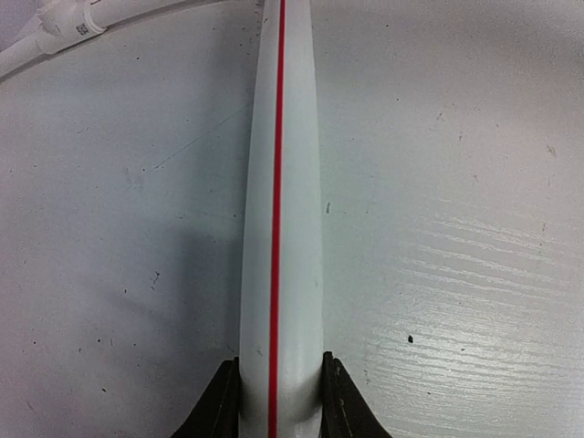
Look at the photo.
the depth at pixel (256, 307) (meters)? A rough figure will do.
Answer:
0.09 m
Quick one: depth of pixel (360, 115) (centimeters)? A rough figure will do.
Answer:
13 cm
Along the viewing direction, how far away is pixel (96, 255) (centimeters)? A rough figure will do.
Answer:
12 cm
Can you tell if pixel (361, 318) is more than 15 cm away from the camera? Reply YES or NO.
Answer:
NO
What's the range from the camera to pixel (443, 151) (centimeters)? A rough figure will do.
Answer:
11 cm
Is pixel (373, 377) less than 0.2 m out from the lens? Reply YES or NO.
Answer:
YES
